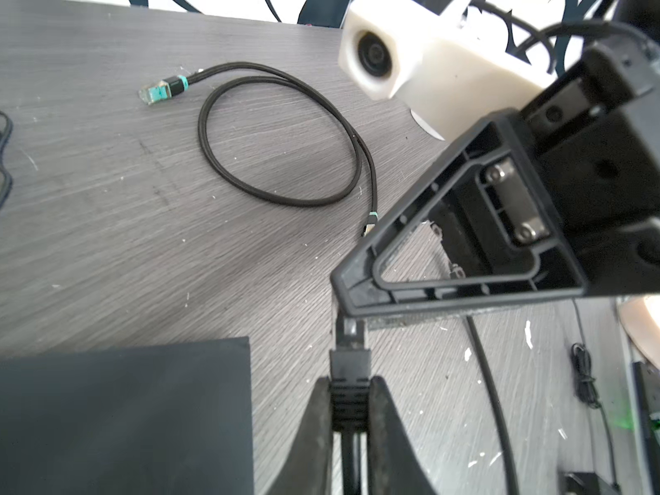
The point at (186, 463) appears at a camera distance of 130mm.
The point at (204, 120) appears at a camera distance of 261mm.
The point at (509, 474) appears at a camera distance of 214mm.
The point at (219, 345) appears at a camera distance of 156mm.
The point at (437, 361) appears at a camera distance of 240mm.
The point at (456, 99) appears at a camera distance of 117mm.
